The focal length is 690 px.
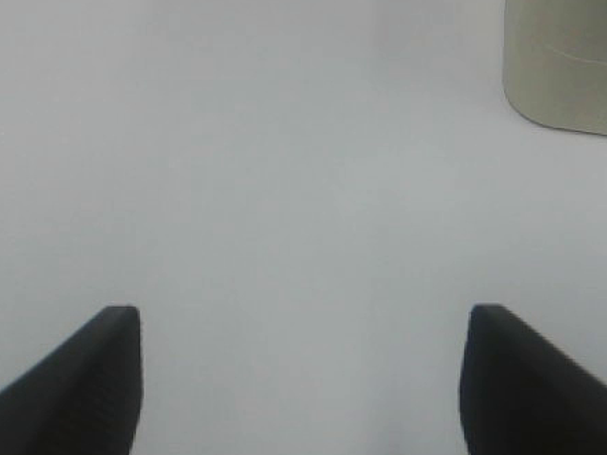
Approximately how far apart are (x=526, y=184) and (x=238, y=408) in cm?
20.2

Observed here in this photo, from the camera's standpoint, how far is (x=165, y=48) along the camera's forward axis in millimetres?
435

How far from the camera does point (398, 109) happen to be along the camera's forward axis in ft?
1.366

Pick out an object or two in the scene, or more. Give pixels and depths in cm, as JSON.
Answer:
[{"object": "bare white table", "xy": [205, 117], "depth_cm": 41.0}]

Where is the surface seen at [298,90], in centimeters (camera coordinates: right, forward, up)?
(-0.3, 42.2, 8.5)

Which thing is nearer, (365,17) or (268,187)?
(268,187)

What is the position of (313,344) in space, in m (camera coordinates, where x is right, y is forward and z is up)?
(0.005, 0.343, -0.057)

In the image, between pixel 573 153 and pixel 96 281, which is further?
pixel 573 153

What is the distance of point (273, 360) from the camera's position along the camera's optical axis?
339 mm

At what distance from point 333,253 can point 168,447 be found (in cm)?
12.4

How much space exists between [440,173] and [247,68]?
138 millimetres

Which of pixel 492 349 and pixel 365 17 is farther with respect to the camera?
pixel 365 17

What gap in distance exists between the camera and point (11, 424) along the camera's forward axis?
0.266 ft

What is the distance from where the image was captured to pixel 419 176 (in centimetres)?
39.3

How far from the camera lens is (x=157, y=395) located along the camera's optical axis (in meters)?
0.329

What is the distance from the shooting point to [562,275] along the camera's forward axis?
0.365 meters

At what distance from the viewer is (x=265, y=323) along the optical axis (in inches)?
13.69

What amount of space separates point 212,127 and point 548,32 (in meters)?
0.194
